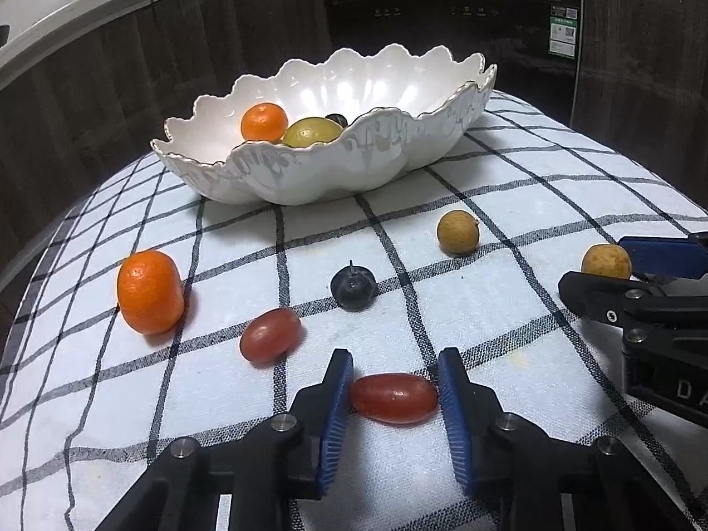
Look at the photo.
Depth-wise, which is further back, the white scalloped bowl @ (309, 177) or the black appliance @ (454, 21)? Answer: the black appliance
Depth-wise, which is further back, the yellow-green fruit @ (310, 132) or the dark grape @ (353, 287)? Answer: the yellow-green fruit
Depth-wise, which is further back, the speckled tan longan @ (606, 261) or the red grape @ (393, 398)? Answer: the speckled tan longan
